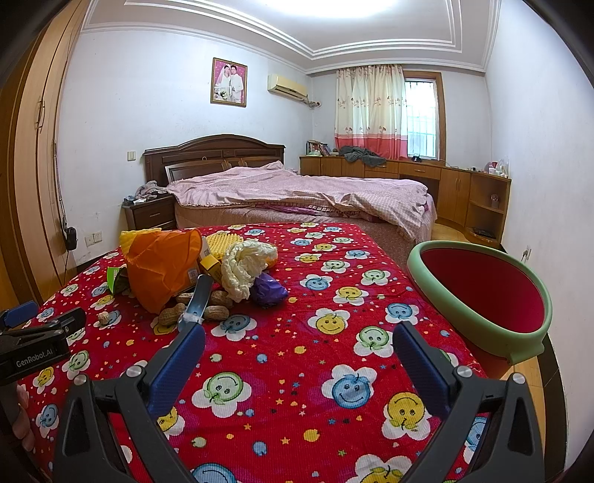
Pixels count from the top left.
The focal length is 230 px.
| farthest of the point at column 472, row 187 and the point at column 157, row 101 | The point at column 472, row 187 |
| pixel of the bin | column 460, row 316 |
